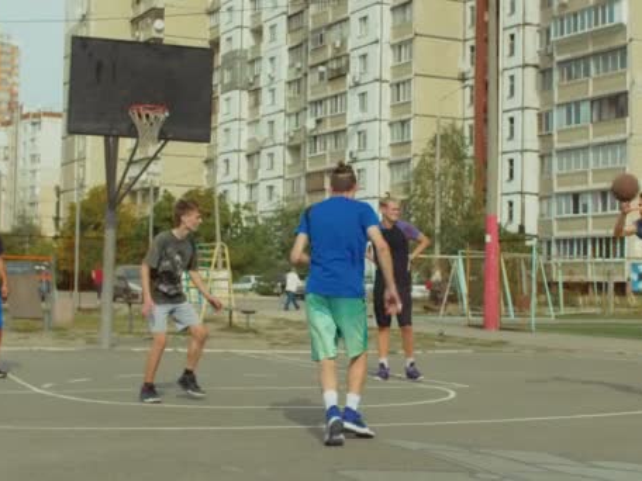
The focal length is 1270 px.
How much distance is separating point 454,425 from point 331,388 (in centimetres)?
149

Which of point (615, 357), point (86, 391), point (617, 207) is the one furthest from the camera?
point (617, 207)

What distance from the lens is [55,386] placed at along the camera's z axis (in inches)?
530

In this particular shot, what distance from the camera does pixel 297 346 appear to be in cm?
2236

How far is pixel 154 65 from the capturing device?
68.8 ft

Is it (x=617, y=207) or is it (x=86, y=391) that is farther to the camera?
(x=617, y=207)

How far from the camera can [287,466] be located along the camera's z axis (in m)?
7.86

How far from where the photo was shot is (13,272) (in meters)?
27.7

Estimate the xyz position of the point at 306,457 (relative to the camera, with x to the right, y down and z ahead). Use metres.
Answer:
(-0.10, 1.42, 8.25)

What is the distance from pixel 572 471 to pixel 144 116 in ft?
45.6

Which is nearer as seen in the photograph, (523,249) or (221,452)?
(221,452)

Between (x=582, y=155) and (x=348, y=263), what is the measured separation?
6276 cm

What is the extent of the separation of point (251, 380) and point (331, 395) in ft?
18.4

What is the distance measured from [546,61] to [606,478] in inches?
2715

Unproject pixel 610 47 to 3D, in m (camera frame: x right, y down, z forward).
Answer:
(15.61, -10.45, 68.03)

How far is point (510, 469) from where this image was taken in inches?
309

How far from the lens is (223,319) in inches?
1253

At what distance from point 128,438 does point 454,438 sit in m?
2.39

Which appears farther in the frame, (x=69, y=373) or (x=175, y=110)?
(x=175, y=110)

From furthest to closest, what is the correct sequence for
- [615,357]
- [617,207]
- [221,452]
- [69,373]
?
[617,207], [615,357], [69,373], [221,452]

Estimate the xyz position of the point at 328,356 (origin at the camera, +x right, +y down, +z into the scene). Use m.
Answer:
(0.06, 0.86, 9.36)

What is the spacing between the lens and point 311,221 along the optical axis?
9495 millimetres

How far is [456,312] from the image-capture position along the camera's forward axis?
39.7 m
